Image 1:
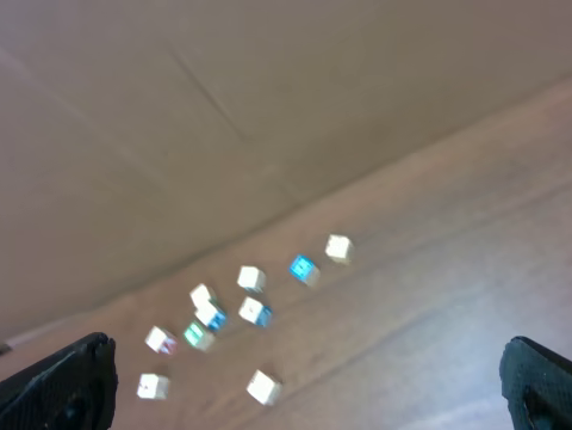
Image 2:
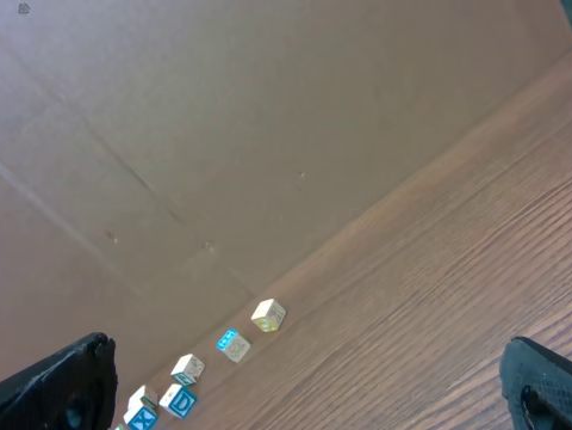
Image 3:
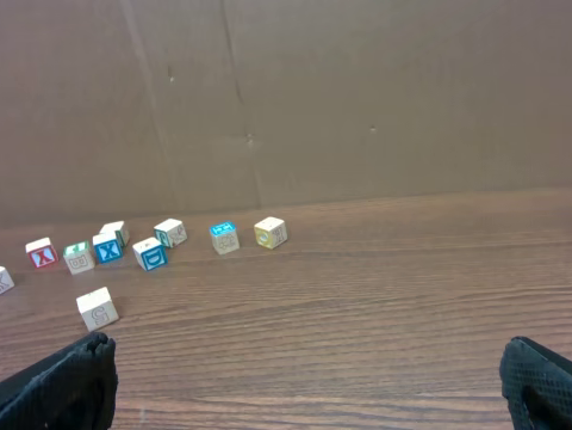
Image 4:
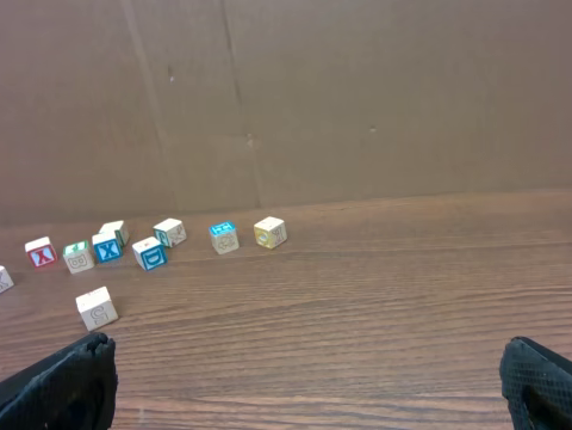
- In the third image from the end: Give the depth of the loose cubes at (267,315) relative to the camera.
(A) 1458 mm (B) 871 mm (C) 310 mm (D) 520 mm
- D
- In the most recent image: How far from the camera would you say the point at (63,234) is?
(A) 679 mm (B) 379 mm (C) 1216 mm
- A
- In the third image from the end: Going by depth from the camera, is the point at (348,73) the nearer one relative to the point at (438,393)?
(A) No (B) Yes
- A
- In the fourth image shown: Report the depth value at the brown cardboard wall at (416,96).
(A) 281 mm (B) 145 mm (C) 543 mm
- C
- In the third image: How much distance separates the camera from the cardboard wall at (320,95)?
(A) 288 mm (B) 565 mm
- B
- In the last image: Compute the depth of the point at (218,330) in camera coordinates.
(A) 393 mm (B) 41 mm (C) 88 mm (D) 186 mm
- A
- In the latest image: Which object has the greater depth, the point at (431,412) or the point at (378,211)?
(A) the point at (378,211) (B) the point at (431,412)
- A
